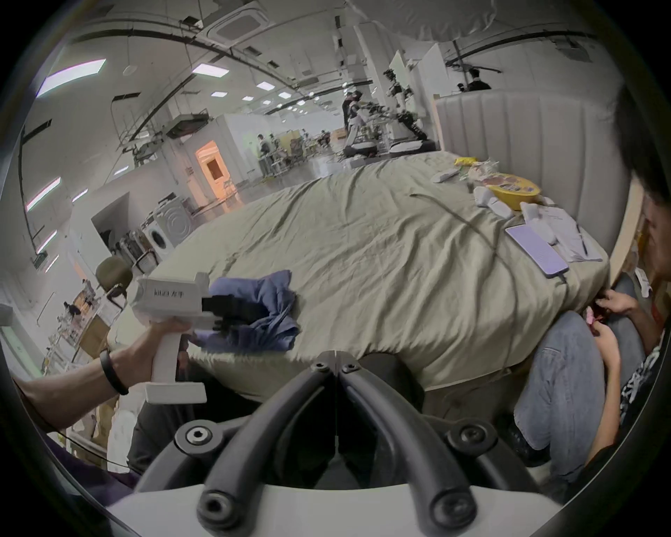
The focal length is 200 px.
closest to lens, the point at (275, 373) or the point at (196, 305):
the point at (196, 305)
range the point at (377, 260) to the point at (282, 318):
0.213 m
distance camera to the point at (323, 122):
5.724 m
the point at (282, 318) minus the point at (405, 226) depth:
-0.131 m
